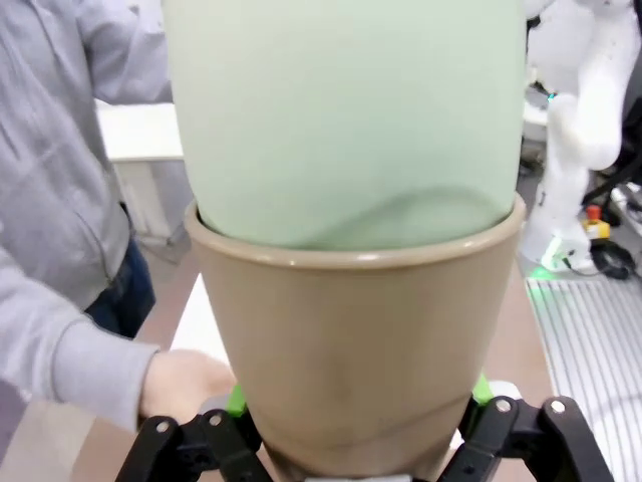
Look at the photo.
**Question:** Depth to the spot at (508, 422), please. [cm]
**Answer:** approximately 8.1 centimeters

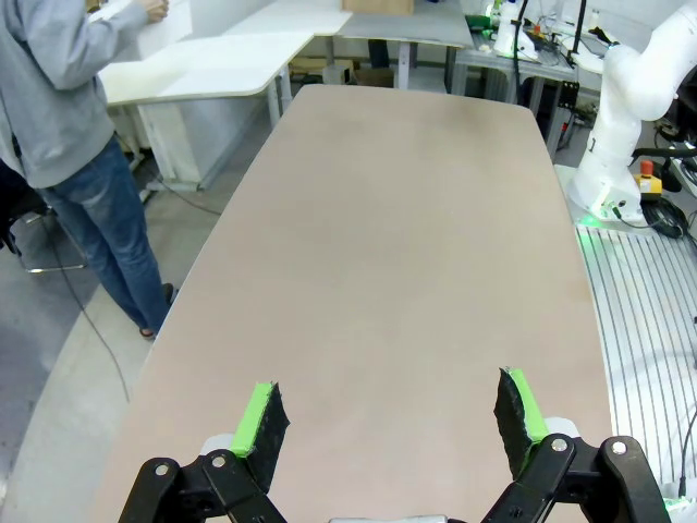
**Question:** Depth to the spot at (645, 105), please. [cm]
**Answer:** approximately 57.5 centimeters

